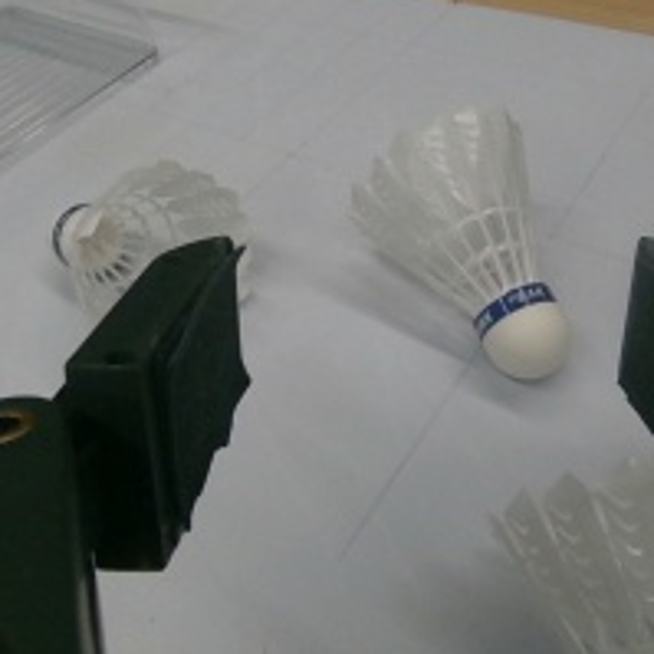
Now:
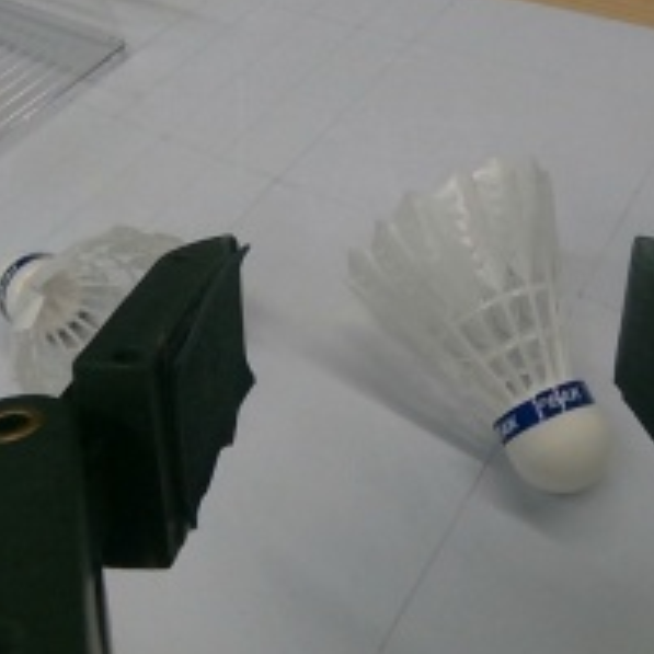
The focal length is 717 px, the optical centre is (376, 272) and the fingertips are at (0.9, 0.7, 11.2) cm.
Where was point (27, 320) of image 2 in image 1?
[75, 263]
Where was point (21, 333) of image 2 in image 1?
[71, 274]
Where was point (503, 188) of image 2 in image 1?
[479, 128]
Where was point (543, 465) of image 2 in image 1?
[514, 354]
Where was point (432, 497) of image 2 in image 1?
[421, 390]
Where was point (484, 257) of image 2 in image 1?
[463, 183]
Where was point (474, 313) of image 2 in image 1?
[455, 228]
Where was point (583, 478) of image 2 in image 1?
[547, 365]
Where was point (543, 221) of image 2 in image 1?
[514, 159]
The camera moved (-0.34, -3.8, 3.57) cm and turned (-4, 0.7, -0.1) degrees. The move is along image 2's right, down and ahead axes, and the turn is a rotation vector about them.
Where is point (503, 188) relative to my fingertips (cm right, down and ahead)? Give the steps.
Match in image 1: (479, 128)
Lens distortion: small
Corrected for the turn = (479, 128) rotated by (4, -0.7, 0.1) degrees = (472, 76)
Parallax in y = 76 − 188 = -112 px
Pixels from centre = 76 − 272 = -196 px
Depth = (focal length × move down − pixels from centre × move ahead) ÷ parallax = (717 × (-3.8) − (-196) × 3.57) ÷ (-112) = (-2724.6 − (-699.72)) ÷ (-112) = -2024.88 ÷ (-112) = 18.1 cm
Right of the camera = (x − centre x) × depth ÷ focal length = (503 − 376) × 18.1 ÷ 717 = 3.2 cm
Down from the camera = (y − centre y) × depth ÷ focal length = (188 − 272) × 18.1 ÷ 717 = -2.1 cm
Offset = (right, down, depth) − fingertips = (3.2, -2.1, 18.1) − (0.9, 0.7, 11.2) = (2.3, -2.8, 6.9) cm
Would closing now pinch that exact spot? no
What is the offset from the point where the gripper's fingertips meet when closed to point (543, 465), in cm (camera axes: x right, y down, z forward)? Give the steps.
Match in image 1: (514, 354)
Lens distortion: small
Corrected for the turn = (514, 354) rotated by (4, -0.7, 0.1) degrees = (504, 304)
Parallax in y = 304 − 465 = -161 px
Pixels from centre = 304 − 272 = 32 px
Depth = (focal length × move down − pixels from centre × move ahead) ÷ parallax = (717 × (-3.8) − 32 × 3.57) ÷ (-161) = (-2724.6 − 114.24) ÷ (-161) = -2838.84 ÷ (-161) = 17.6 cm
Right of the camera = (x − centre x) × depth ÷ focal length = (543 − 376) × 17.6 ÷ 717 = 4.1 cm
Down from the camera = (y − centre y) × depth ÷ focal length = (465 − 272) × 17.6 ÷ 717 = 4.7 cm
Offset = (right, down, depth) − fingertips = (4.1, 4.7, 17.6) − (0.9, 0.7, 11.2) = (3.2, 4.0, 6.4) cm
Would closing now pinch that exact spot? no
